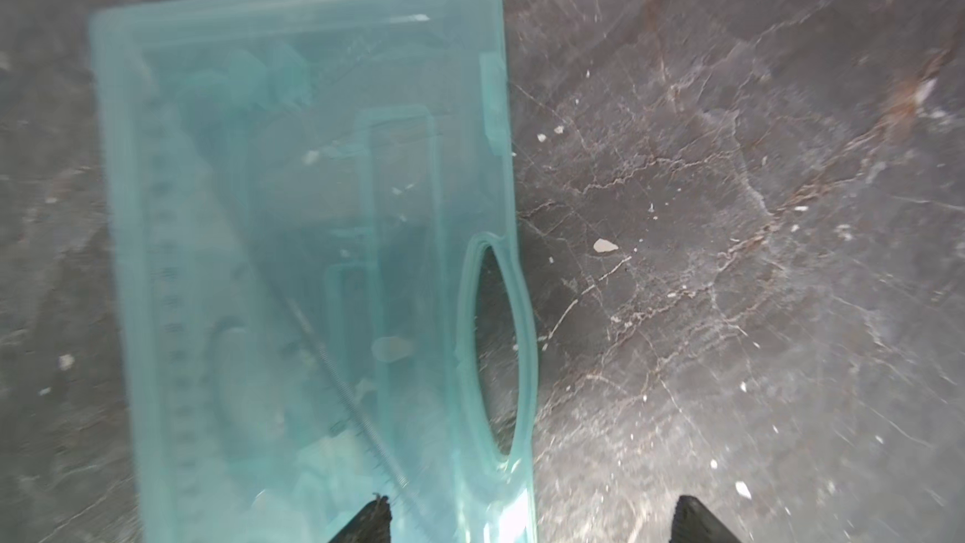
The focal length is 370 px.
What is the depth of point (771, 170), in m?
0.139
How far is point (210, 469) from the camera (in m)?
0.158
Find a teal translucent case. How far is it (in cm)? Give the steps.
Pixel: (308, 124)
Opposite edges: (125, 353), (530, 312)
Size in pixels = sqrt((530 - 125)**2 + (353 - 312)**2) = 407 px
True size ~ 17.4 cm
Depth = focal length * true size / size in pixels = 370 * 17.4 / 407 = 15.8 cm
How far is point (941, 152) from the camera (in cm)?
13.6
